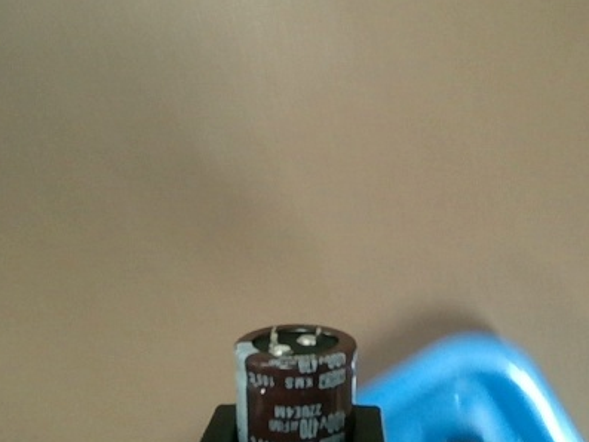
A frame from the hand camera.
what depth is the spot at (187, 106) at
Round it. 13 inches
Camera distance of the spot at (509, 352)? Round it. 10 inches
What's the depth of the dark brown cylindrical capacitor at (295, 436) in this frame? Round it. 5 inches
